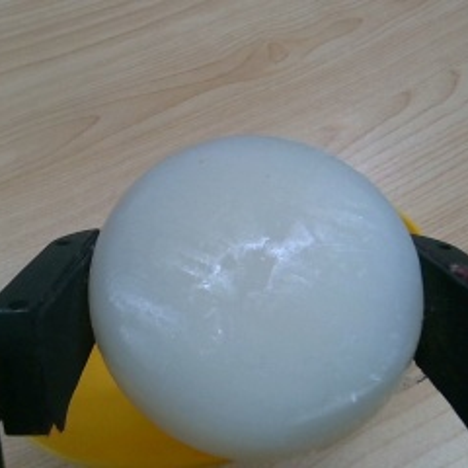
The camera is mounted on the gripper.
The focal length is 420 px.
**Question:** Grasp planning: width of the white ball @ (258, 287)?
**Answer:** 6.0cm

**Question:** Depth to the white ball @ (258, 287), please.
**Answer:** 7.4cm

